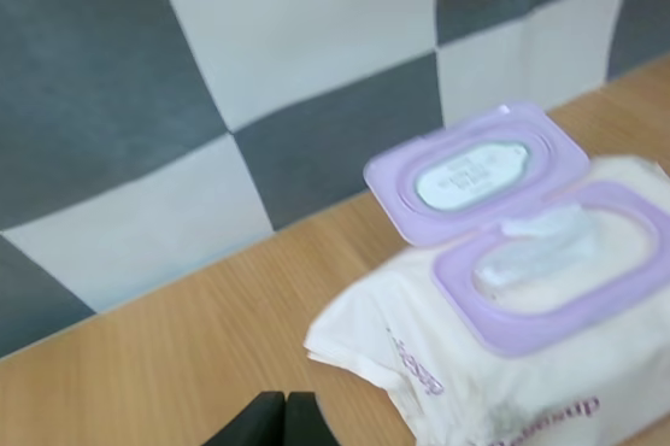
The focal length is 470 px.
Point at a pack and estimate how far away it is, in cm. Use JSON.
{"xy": [547, 362], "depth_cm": 19.4}
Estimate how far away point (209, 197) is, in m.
0.327
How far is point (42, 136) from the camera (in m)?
0.256
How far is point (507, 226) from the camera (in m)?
0.227
